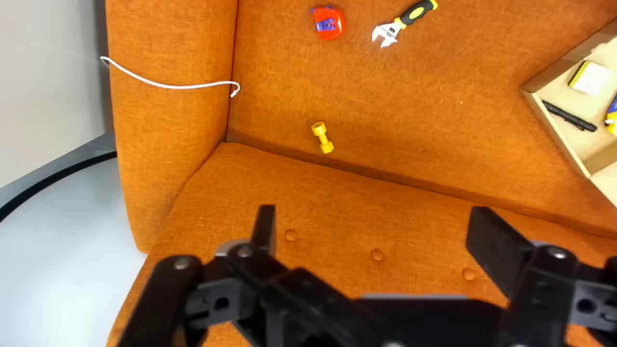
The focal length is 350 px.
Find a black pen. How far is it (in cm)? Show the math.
Pixel: (570, 116)
Edges: (544, 106), (595, 131)
Size in the image = sqrt((595 - 544)^2 + (131 - 106)^2) = 57 px
Physical size: about 12.5 cm
Depth = focal length * physical size / size in the image = 350 * 12.5 / 57 = 76.8 cm
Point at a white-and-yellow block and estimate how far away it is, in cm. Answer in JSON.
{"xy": [592, 78], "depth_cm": 69.6}
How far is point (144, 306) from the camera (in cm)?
9.0
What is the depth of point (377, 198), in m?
0.788
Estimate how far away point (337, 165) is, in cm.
86.2
